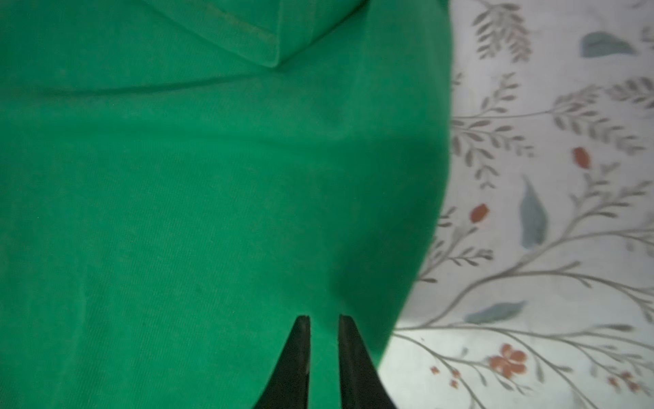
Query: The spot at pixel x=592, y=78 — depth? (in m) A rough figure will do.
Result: 0.11m
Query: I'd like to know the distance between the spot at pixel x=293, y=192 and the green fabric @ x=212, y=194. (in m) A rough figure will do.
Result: 0.04m
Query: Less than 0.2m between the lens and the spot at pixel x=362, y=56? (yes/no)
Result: yes
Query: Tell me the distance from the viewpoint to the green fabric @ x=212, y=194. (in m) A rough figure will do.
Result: 0.12m
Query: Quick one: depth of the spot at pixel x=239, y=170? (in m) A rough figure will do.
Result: 0.12m
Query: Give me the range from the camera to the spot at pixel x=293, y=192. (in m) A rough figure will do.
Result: 0.12m
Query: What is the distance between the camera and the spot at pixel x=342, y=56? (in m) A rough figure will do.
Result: 0.11m
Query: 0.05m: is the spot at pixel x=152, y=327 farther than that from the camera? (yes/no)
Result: yes
